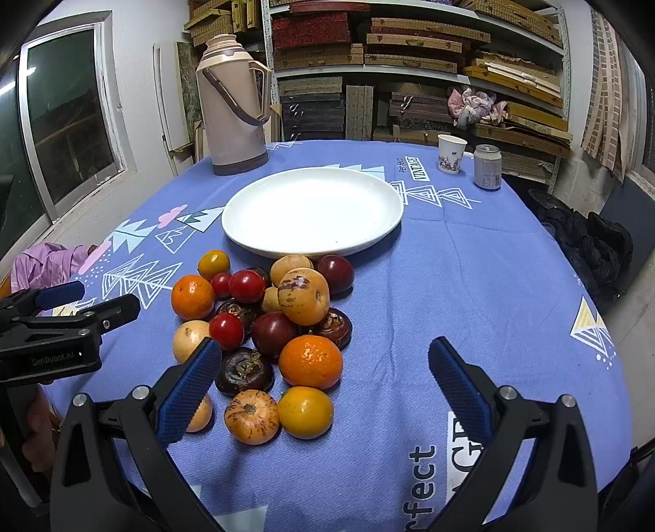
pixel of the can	(488,167)
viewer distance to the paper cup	18.8 inches
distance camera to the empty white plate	15.0 inches
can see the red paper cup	false
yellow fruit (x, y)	(305,411)
